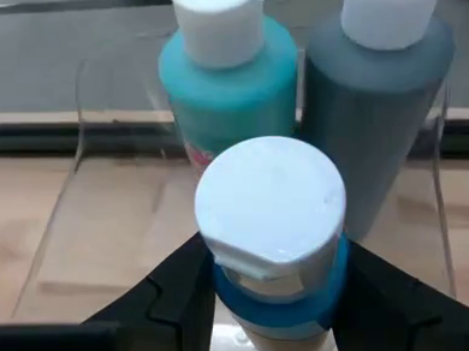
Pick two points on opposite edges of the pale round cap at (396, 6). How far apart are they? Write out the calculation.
True span ≈ 2.6 cm
Edges: (343, 6), (434, 6)
Span in pixels = 434 − 343 = 91 px
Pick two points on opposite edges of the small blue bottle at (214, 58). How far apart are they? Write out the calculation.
True span ≈ 4.7 cm
Edges: (160, 79), (287, 32)
Span in pixels = √((287 − 160)² + (79 − 32)²) = 135 px
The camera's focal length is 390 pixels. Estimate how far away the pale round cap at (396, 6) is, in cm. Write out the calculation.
Depth = focal length × true span ÷ span in pixels = 390 × 2.6 ÷ 91 = 11.1 cm
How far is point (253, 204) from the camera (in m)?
0.069
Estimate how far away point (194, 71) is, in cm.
12.8
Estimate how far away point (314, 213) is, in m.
0.067
